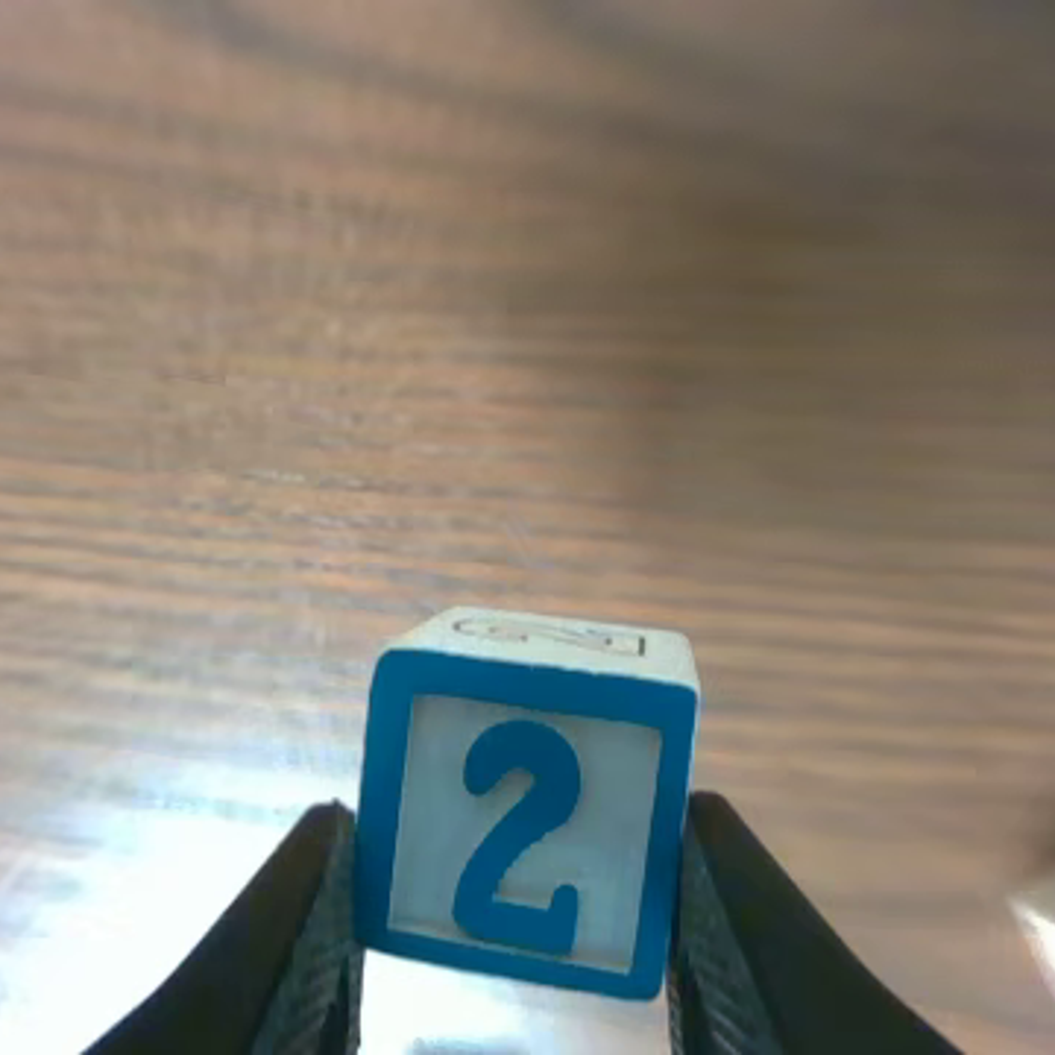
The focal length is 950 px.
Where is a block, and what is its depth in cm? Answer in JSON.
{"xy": [528, 731], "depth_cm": 8.2}
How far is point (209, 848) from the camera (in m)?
0.20
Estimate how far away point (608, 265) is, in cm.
19.4
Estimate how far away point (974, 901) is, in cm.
19.1
